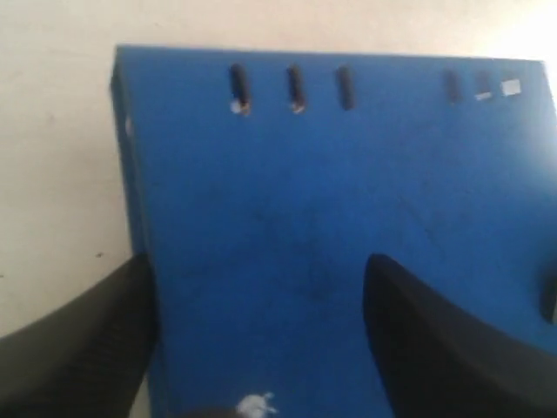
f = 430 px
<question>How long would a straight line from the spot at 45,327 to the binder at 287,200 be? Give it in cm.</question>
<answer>7.7 cm</answer>
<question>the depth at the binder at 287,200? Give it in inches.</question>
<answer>5.5 in</answer>
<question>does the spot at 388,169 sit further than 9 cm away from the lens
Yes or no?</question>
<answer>yes</answer>
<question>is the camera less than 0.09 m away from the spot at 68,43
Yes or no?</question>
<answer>no</answer>
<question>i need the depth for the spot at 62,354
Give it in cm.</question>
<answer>7.5 cm</answer>
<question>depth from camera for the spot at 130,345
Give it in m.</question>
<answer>0.103 m</answer>
